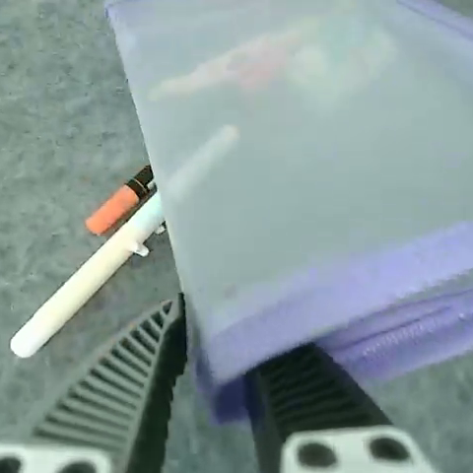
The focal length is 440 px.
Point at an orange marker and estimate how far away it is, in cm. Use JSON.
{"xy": [136, 189], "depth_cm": 18.5}
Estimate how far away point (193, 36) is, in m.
0.198
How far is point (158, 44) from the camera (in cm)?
19.6
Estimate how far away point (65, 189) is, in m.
0.187
